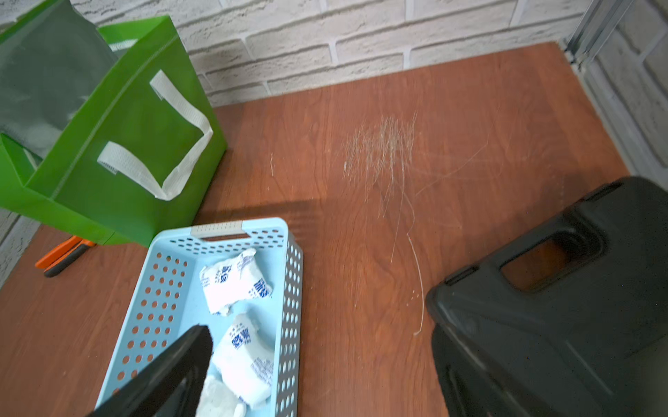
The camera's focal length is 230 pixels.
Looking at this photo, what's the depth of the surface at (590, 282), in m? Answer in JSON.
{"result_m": 0.210}

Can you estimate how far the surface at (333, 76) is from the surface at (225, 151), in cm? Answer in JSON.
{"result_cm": 27.3}

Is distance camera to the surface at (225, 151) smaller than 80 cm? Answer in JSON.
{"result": true}

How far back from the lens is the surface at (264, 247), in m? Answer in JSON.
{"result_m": 0.341}

